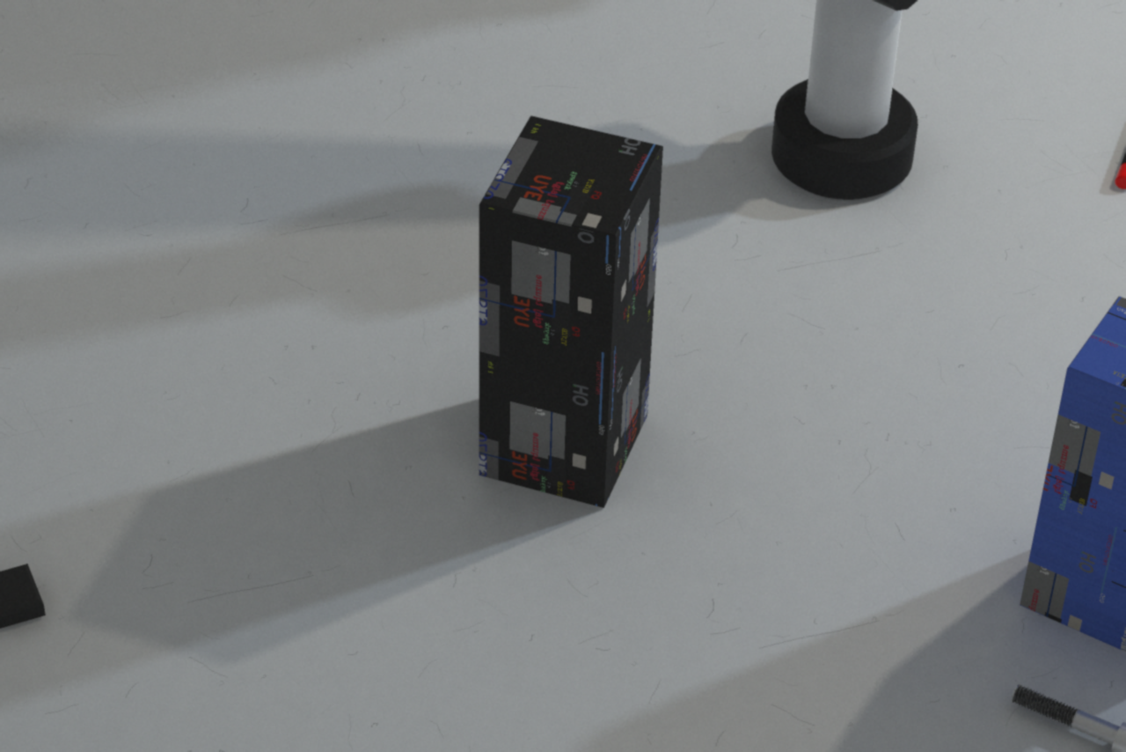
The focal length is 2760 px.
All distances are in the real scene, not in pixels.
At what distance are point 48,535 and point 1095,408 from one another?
53.2 cm

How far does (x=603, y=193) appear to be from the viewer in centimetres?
133.0

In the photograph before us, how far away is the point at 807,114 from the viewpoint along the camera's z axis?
1621mm

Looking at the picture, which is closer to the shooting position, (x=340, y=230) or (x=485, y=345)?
(x=485, y=345)

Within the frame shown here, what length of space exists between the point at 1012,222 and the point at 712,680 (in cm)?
40.1

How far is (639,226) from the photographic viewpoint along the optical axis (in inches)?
53.17

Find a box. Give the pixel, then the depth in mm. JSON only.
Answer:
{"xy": [566, 308], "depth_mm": 1349}

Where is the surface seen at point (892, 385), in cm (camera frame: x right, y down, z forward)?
(18.0, 0.5, 150.8)

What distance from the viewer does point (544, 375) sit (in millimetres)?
1385

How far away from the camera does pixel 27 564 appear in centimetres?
138.4

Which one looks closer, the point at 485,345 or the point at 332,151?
the point at 485,345

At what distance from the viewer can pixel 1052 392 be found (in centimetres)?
150.7

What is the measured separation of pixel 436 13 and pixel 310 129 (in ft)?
0.46

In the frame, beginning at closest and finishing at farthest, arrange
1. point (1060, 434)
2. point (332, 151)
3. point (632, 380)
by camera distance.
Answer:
point (1060, 434) < point (632, 380) < point (332, 151)

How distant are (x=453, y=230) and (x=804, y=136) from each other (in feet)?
0.70

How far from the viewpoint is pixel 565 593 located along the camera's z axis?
4.563 ft

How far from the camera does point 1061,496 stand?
1.33 m

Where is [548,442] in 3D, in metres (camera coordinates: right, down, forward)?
(-0.007, 0.034, 1.416)
